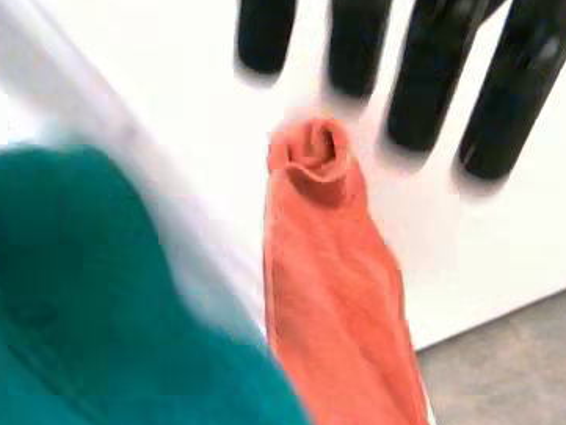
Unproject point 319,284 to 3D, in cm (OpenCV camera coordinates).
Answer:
(3.0, 6.0, 51.2)

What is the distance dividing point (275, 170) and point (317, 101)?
3.77 inches

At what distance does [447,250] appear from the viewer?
750mm

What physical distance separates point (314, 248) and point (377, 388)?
13.1 cm

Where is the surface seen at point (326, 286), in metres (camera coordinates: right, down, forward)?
(0.037, 0.063, 0.522)

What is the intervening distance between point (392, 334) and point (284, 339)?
188 mm

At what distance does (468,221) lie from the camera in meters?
0.727

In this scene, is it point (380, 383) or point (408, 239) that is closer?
point (380, 383)

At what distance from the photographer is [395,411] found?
1.744ft

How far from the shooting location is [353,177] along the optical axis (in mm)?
583

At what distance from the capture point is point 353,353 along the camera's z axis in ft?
1.663

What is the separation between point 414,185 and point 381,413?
0.278 m

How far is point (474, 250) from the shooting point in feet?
2.472

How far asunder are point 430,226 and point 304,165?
0.766ft

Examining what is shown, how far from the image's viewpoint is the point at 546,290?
2.635ft

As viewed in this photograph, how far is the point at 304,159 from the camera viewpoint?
0.561m

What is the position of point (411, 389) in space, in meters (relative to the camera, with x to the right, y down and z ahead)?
(0.115, 0.159, 0.550)

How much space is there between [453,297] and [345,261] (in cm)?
29.6

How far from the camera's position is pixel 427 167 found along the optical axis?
68.0 centimetres
